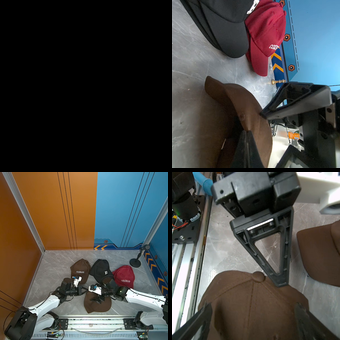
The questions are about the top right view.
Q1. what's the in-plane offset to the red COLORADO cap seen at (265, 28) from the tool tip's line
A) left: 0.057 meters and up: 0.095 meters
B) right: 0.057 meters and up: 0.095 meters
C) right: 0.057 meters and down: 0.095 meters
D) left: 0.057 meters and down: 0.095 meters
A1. B) right: 0.057 meters and up: 0.095 meters

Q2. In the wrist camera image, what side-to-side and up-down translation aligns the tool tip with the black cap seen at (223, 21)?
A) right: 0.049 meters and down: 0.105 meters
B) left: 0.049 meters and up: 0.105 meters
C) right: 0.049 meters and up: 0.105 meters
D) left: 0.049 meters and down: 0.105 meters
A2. B) left: 0.049 meters and up: 0.105 meters

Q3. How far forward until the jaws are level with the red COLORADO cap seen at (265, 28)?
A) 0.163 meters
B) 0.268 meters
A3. B) 0.268 meters

